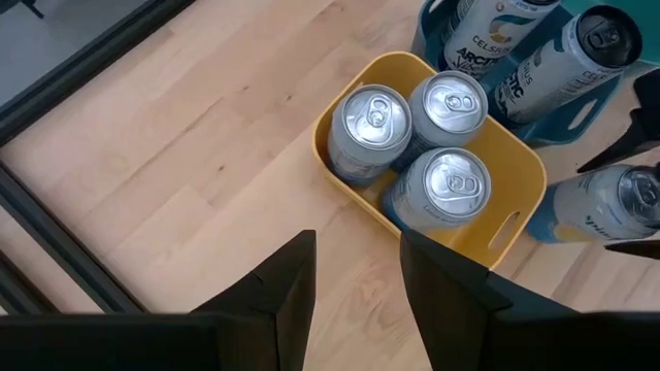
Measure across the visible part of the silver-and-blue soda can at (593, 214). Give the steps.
Actual span: about 6.1 cm
Edges: (591, 172), (595, 240)
Apparent span = sqrt((595 - 591)^2 + (240 - 172)^2) = 68 px
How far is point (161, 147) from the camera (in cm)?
35.8
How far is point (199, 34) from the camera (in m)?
0.387
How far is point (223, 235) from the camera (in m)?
0.347
